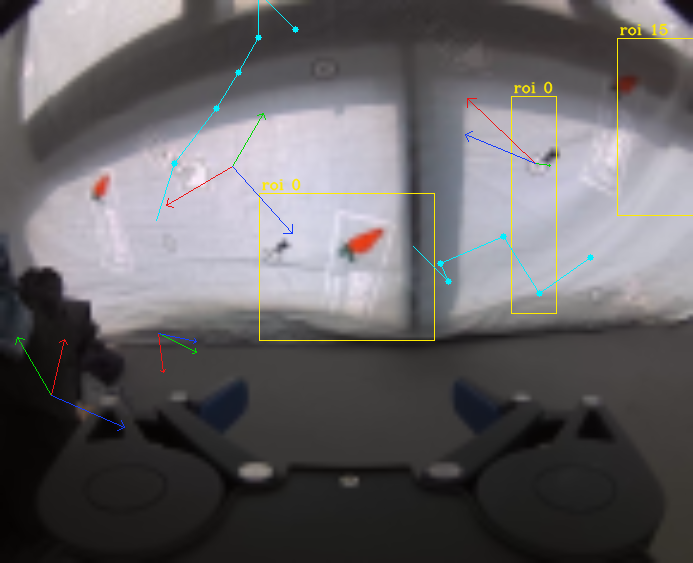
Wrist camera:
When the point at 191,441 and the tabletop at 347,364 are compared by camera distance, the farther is the tabletop at 347,364.
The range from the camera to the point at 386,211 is 431 millimeters.
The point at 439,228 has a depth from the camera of 433 millimeters.
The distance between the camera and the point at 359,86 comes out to 338 millimeters.
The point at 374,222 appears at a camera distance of 443 millimeters.
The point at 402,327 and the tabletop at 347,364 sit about 110 millimeters from each other.
